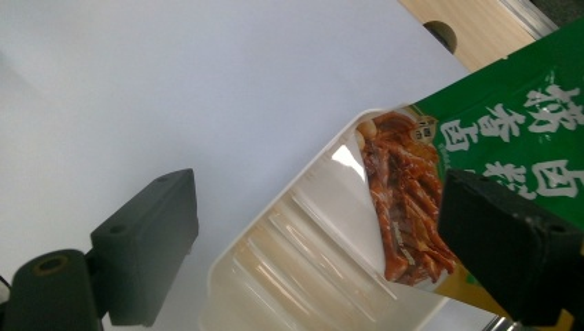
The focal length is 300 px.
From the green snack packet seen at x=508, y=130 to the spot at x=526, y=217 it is 4.6 inches.
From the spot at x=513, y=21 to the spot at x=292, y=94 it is 10.6 inches.
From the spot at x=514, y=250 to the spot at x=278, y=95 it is 10.7 inches.
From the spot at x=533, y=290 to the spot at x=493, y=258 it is 0.4 inches.
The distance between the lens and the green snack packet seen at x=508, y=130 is 6.2 inches.
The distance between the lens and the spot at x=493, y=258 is 2.8 inches.
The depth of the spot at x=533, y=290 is 2.4 inches.
